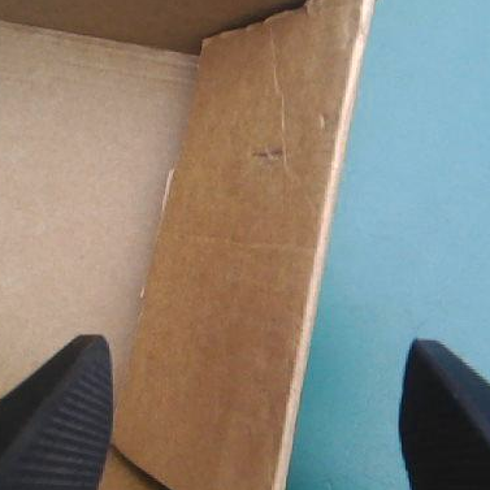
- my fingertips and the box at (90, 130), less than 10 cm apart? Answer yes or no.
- No
